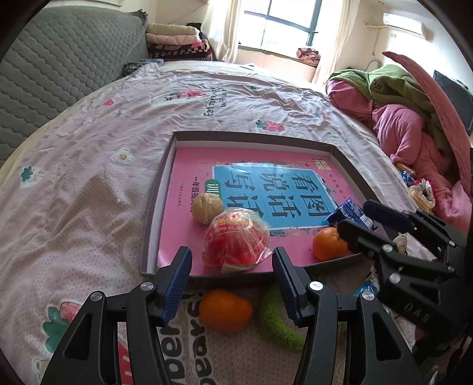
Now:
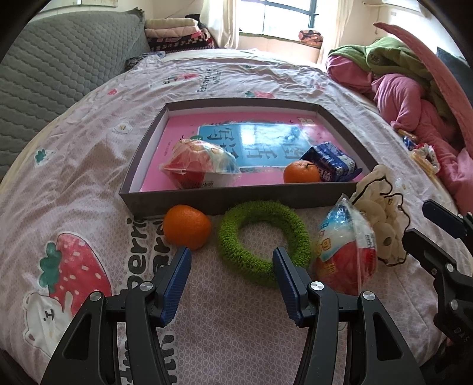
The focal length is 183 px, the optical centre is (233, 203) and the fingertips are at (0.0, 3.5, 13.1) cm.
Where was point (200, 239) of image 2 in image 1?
[244, 325]
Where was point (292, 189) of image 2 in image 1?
[326, 264]
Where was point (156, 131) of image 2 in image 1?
[165, 170]
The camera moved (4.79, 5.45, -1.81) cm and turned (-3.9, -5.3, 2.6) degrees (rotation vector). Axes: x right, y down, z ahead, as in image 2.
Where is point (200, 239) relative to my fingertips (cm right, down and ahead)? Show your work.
In image 1: (244, 325)
Lens distortion: too large to triangulate
Depth ≈ 13.7 cm
Right of the camera = (x − centre x) × depth / focal length = (200 − 233) × 13.7 / 183 = -2.5 cm
Down from the camera = (y − centre y) × depth / focal length = (239 − 203) × 13.7 / 183 = 2.7 cm
From the fingertips = (right, down, depth) − fingertips = (-2.5, 2.7, 13.7) − (0.0, 3.5, 13.1) = (-2.5, -0.8, 0.6) cm
Between the fingers? maybe
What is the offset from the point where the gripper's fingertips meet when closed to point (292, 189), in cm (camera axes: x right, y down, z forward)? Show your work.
In image 1: (326, 264)
Lens distortion: too large to triangulate
Depth ≈ 15.5 cm
Right of the camera ≈ 5.2 cm
Down from the camera ≈ -1.2 cm
From the fingertips = (right, down, depth) − fingertips = (5.2, -1.2, 15.5) − (0.0, 3.5, 13.1) = (5.2, -4.7, 2.4) cm
Between the fingers? no
